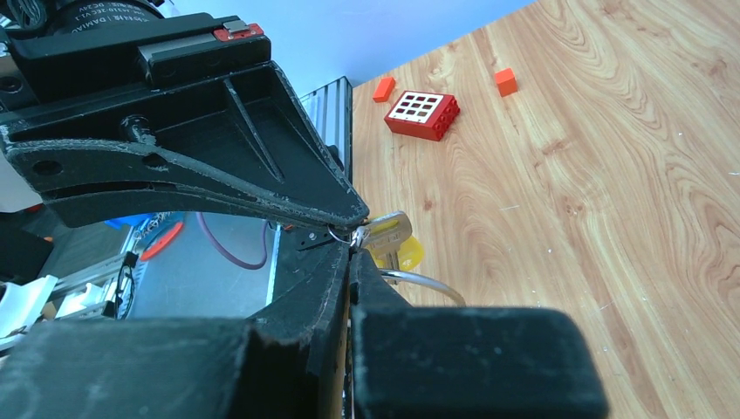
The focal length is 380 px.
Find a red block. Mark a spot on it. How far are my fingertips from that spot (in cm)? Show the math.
Where the fingertips would meet: pixel (351, 252), depth: about 14.9 cm
Red block: pixel (427, 127), depth: about 53.9 cm
Ahead = object depth - fingertip depth = 53.9 - 14.9 = 39.0 cm
Right of the fingertips: about 9.4 cm
Down from the fingertips: about -13.4 cm
Straight-line distance = sqrt(ahead^2 + right^2 + down^2) = sqrt(39.0^2 + 9.4^2 + (-13.4)^2) = 42.3 cm
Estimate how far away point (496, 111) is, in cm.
53.2
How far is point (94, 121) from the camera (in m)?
0.130
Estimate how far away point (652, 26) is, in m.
0.482
